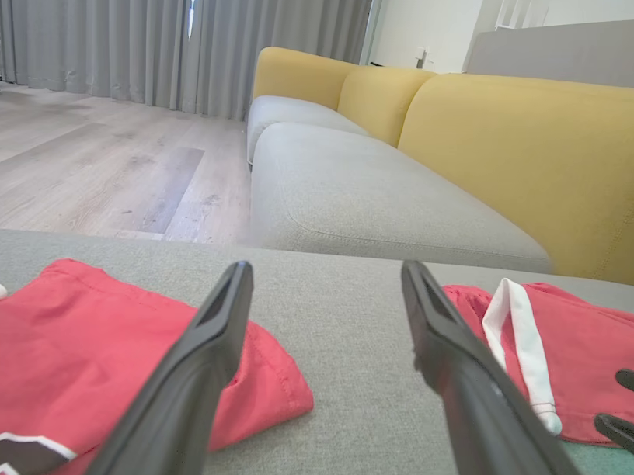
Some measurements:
(1) Who's closer to the camera, the spot at x=313, y=151 or the spot at x=5, y=39?
Solution: spot at x=313, y=151
(2) Of the two, the spot at x=359, y=46 and the spot at x=145, y=127, which is closest to the camera?
Solution: spot at x=145, y=127
(3) is the spot at x=297, y=87 further away than 4m from cam
Return a boolean.
Solution: false
(4) Find the distance between the spot at x=313, y=151 and the spot at x=359, y=46. In metres, please. Just the number.
Solution: 2.82
